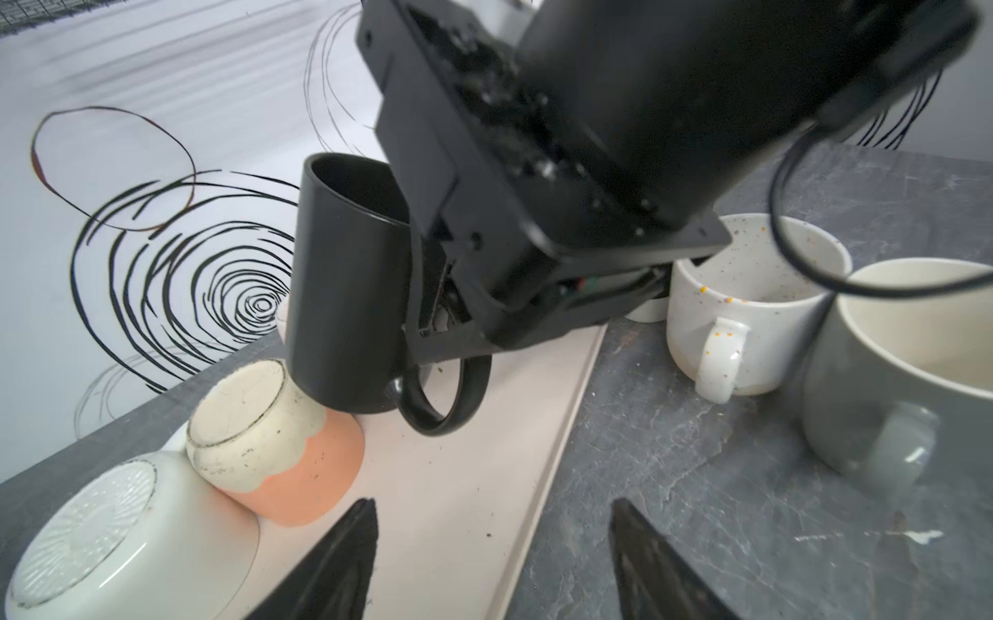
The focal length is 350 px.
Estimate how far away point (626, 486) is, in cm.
23.2
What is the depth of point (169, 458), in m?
0.227
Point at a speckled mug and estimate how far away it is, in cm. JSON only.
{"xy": [274, 448], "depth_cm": 22.2}
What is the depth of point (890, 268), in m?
0.180
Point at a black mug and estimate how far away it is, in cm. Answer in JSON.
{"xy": [349, 362], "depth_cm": 16.0}
